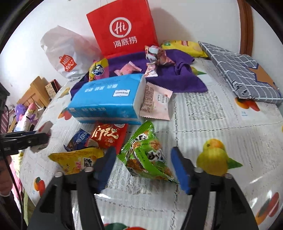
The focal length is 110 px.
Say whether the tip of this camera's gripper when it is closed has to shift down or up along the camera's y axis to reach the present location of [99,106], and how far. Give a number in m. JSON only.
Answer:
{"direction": "up", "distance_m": 0.058}

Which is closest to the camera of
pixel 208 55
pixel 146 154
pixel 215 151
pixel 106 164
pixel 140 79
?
pixel 106 164

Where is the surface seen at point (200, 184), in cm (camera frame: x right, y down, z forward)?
(3.8, 4.3, 5.6)

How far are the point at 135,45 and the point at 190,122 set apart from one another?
337 mm

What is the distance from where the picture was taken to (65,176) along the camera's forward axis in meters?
0.062

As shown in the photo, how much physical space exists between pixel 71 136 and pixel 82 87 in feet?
0.384

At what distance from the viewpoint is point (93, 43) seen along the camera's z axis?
1.244ft

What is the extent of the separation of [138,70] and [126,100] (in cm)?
19.5

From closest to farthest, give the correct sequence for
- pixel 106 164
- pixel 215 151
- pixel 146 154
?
pixel 106 164 → pixel 146 154 → pixel 215 151

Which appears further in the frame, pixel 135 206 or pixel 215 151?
pixel 215 151

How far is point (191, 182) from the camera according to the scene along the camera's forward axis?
0.064m

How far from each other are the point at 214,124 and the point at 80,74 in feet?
1.809

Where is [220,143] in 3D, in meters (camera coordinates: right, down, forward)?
(0.120, 0.036, 0.136)

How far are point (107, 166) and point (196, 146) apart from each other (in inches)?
4.93

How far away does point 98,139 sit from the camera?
0.535ft

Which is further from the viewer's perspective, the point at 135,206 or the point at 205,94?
the point at 205,94

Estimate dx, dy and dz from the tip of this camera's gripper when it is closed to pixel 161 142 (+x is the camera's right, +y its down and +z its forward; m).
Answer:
(0.026, -0.003, 0.034)

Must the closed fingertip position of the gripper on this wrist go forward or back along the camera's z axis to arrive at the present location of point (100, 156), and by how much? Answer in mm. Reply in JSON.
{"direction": "forward", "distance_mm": 29}

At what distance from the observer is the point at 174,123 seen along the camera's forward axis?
0.179 m

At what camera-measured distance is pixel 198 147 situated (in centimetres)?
14.3

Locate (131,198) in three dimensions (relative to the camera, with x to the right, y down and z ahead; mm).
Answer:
(-15, 102, 116)

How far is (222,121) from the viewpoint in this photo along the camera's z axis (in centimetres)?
15.7

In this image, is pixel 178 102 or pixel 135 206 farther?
pixel 178 102

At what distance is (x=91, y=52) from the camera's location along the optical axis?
0.367m

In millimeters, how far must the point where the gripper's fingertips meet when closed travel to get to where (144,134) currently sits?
20

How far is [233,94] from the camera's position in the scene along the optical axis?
18.4 cm

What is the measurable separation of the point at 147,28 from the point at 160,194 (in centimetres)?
43.0
